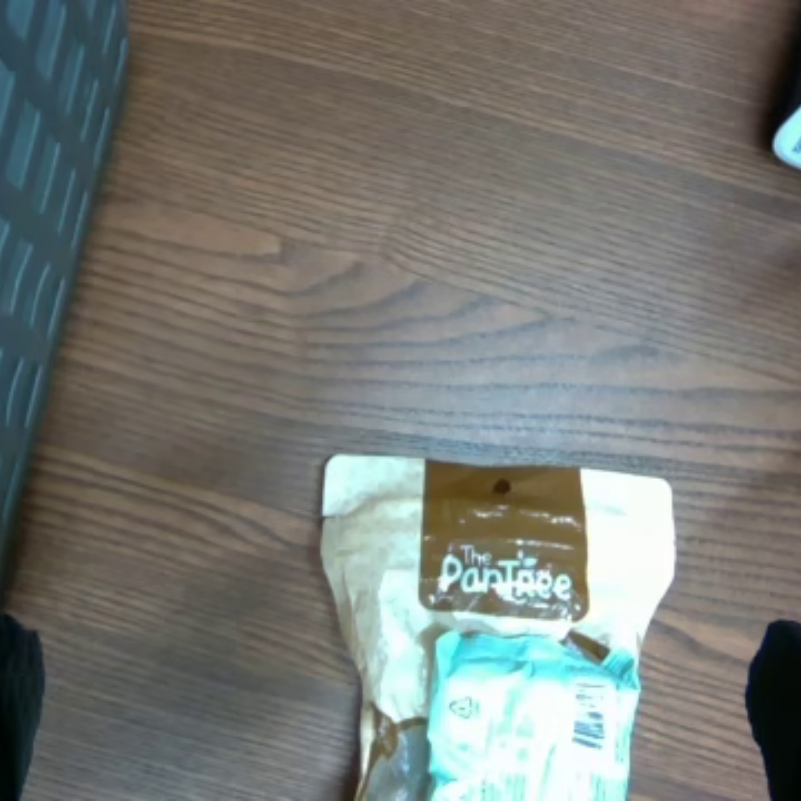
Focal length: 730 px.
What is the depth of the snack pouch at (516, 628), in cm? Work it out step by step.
Real size ~ 12.9 cm
Edges: (341, 628), (646, 628)
Size in pixels = 646 - 341 = 305 px
Distance from the camera = focal length * real size / size in pixels = 730 * 12.9 / 305 = 30.9 cm
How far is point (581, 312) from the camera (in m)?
0.347
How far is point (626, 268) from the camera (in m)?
0.351
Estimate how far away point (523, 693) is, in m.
0.272
